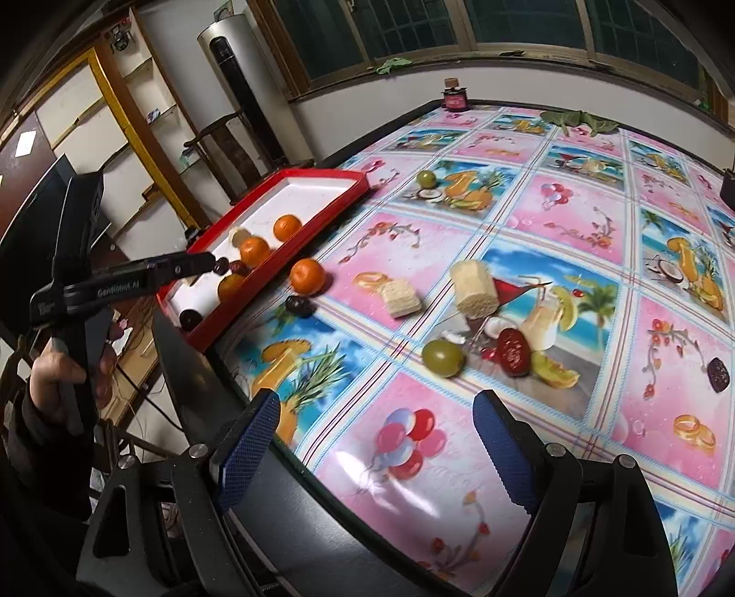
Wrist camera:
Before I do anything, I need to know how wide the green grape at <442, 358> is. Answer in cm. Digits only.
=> 3.0
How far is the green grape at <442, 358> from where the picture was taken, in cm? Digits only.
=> 16.7
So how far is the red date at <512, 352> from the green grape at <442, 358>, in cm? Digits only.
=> 4.4
